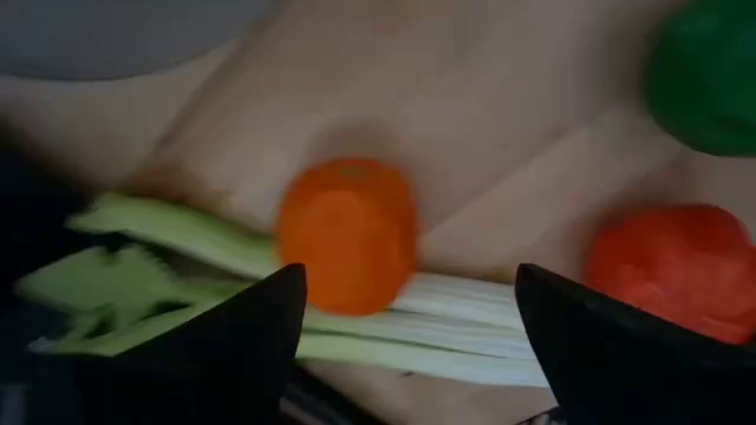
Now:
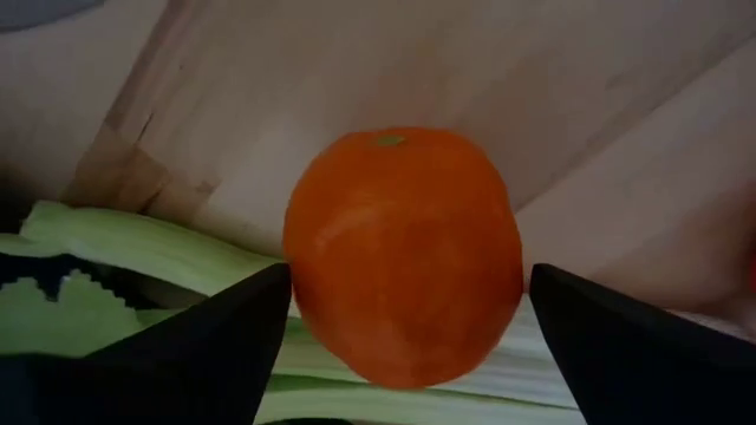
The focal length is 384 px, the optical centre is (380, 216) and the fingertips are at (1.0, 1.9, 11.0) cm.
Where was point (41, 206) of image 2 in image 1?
[110, 195]
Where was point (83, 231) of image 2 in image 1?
[138, 215]
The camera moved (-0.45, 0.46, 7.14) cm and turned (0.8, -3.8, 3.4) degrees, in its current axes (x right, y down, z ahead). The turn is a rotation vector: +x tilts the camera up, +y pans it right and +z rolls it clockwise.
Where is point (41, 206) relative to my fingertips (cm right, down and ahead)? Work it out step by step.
Same point in image 1: (110, 195)
Lens distortion: small
With the camera's turn undone = (110, 195) rotated by (-0.8, 3.8, -3.4) degrees = (146, 216)
Shift in x = 146 - 41 = 105 px
Pixels from centre = 146 - 380 = -234 px
Depth = (focal length * move right - pixels from centre * move ahead) / shift = (384 * (-0.45) - (-234) * 7.14) / 105 = (-172.8 - (-1670.76)) / 105 = 1497.96 / 105 = 14.3 cm
Right of the camera: about -12.8 cm
Down from the camera: about -0.4 cm
Offset = (right, down, depth) - fingertips = (-12.8, -0.4, 14.3) - (1.0, 1.9, 11.0) = (-13.8, -2.3, 3.3) cm
If I closed now, would that point be between the fingertips? no
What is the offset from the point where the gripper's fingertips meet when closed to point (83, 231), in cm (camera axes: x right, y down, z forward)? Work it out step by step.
Same point in image 1: (138, 215)
Lens distortion: small
With the camera's turn undone = (138, 215) rotated by (-0.8, 3.8, -3.4) degrees = (173, 233)
Shift in x = 173 - 83 = 90 px
Pixels from centre = 173 - 380 = -207 px
Depth = (focal length * move right - pixels from centre * move ahead) / shift = (384 * (-0.45) - (-207) * 7.14) / 90 = (-172.8 - (-1477.98)) / 90 = 1305.18 / 90 = 14.5 cm
Right of the camera: about -11.4 cm
Down from the camera: about 0.6 cm
Offset = (right, down, depth) - fingertips = (-11.4, 0.6, 14.5) - (1.0, 1.9, 11.0) = (-12.4, -1.3, 3.5) cm
If I closed now, would that point be between the fingertips? no
